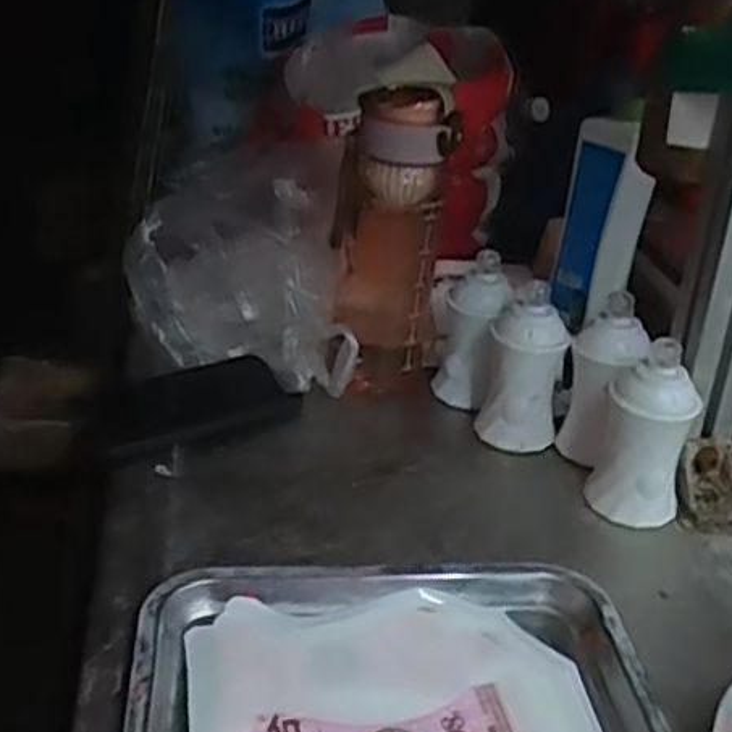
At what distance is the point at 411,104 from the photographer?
26.63 inches

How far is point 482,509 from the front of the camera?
2.052 feet

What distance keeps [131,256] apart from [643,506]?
1.419ft

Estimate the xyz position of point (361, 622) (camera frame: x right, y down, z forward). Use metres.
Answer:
(-0.003, 0.141, 0.521)

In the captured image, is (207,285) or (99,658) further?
(207,285)

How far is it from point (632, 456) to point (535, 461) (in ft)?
0.289

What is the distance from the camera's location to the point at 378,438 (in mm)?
699

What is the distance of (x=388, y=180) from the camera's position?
684 mm

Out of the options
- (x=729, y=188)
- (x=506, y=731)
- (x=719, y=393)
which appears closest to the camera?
(x=506, y=731)

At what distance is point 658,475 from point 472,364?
17.6 centimetres

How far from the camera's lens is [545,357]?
0.671 meters

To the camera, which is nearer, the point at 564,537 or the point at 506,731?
the point at 506,731

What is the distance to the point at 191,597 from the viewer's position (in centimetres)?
51.7

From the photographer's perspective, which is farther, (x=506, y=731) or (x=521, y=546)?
(x=521, y=546)

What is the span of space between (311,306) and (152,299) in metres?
0.128

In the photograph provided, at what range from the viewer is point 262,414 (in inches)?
28.13

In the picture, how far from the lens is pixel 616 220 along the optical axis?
822 mm

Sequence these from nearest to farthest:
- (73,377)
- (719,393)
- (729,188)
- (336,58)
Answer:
(729,188), (719,393), (73,377), (336,58)

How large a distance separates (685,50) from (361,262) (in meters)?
0.266

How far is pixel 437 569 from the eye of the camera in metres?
0.545

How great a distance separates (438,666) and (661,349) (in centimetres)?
24.5

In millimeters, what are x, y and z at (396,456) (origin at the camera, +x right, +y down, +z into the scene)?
(22, 65, 678)

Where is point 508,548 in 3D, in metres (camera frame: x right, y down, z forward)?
(0.090, 0.116, 0.606)
